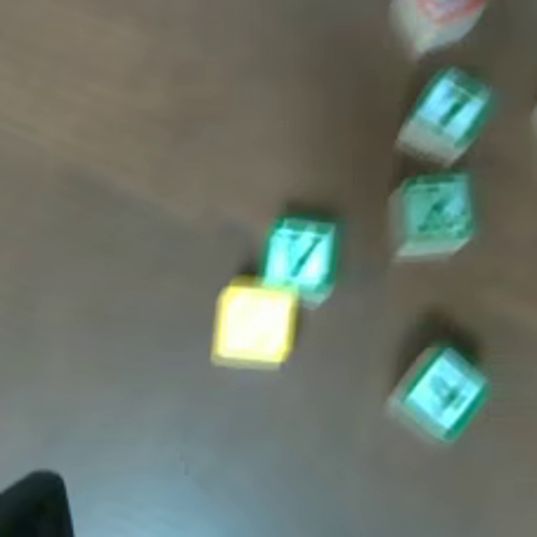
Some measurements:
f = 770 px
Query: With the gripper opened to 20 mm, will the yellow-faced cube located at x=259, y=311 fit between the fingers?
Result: nope
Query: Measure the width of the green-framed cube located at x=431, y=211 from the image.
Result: ~36 mm
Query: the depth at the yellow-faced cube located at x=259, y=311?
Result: ~331 mm
